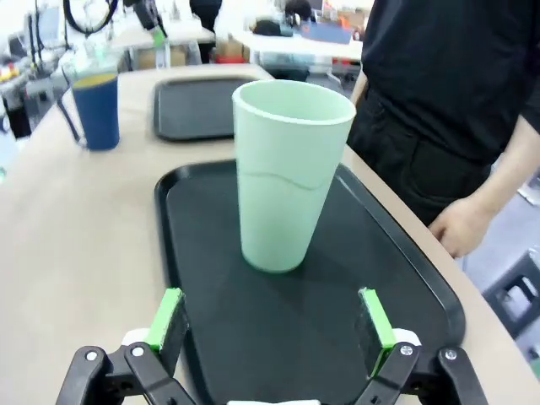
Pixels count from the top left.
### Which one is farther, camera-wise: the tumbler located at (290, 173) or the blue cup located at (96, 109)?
The blue cup

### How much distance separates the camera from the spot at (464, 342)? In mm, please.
242 mm

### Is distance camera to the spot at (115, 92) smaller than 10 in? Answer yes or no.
No

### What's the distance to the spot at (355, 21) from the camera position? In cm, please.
365.7 cm

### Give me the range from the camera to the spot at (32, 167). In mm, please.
394 mm

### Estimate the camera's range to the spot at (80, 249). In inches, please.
11.4 in

